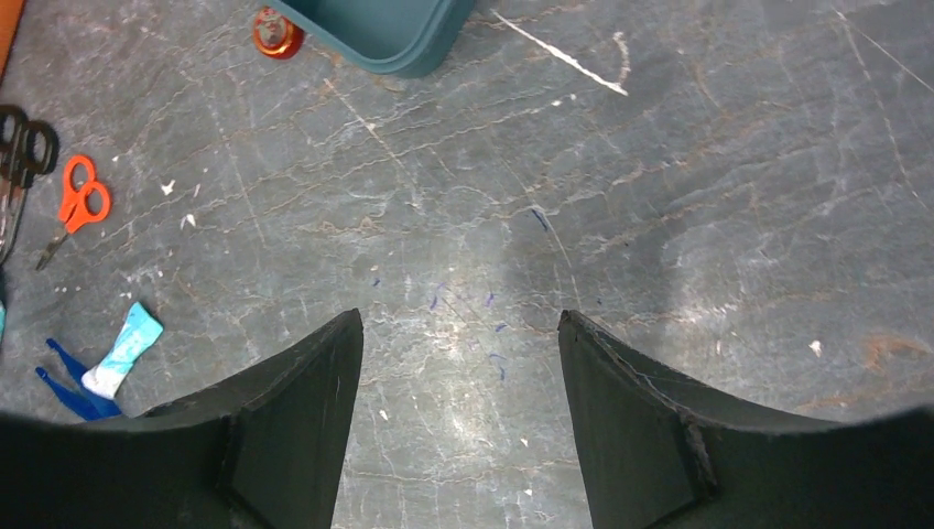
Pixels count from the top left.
**Question:** Along the approach vector, what's the offset from the TCP to the teal compartment tray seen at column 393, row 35 (centimeters)? Return JSON.
**Answer:** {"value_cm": 14.0}

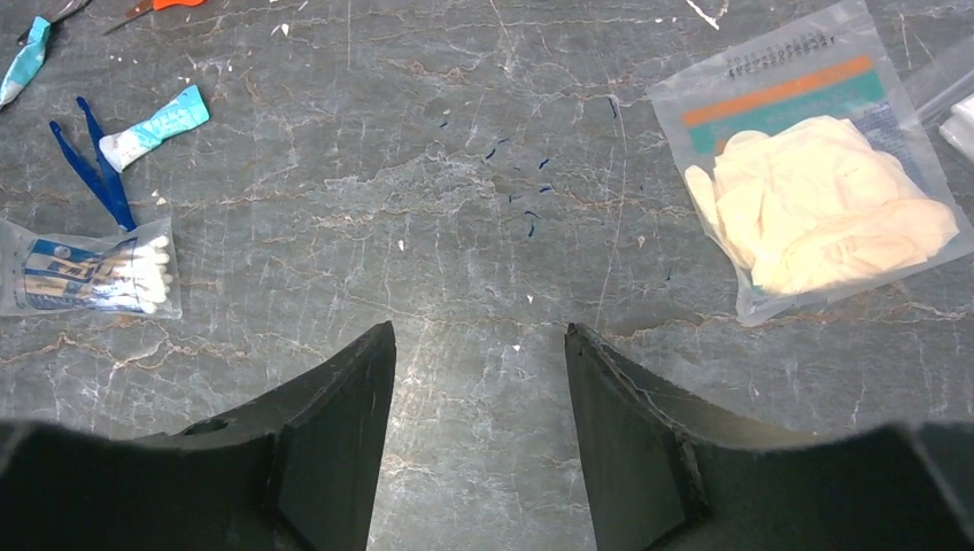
**Question:** Along the approach vector, what's the offset from the TCP to the cotton swab pack seen at column 69, row 272 (centimeters)? Return JSON.
**Answer:** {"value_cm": 9.8}

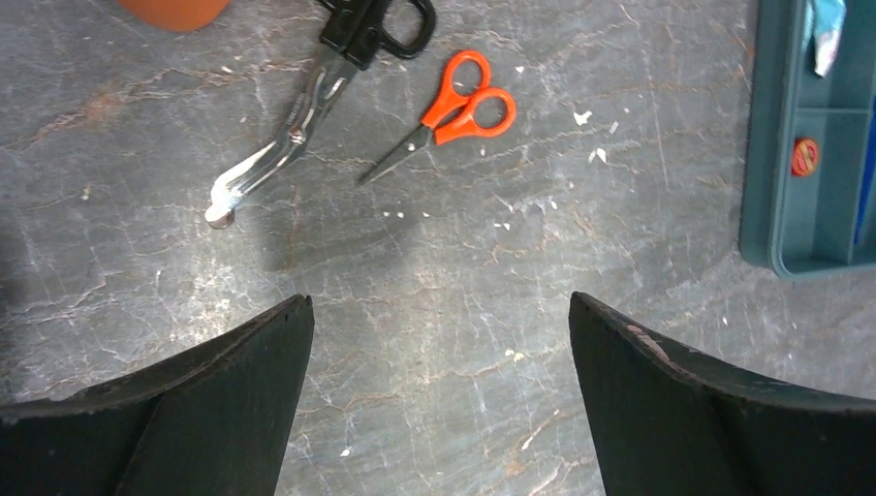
**Question:** Along the approach vector, what's the offset from the TCP to the kit you see black scissors (centimeters)? Return JSON.
**Answer:** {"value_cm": 12.7}

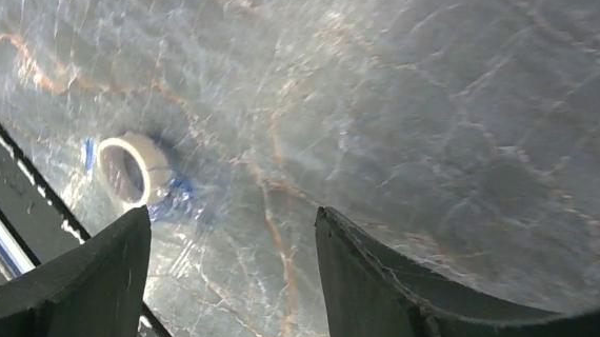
**Question:** Along the approach vector, what's the offset from the TCP to the tape roll (centimeters)? Return JSON.
**Answer:** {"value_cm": 5.0}

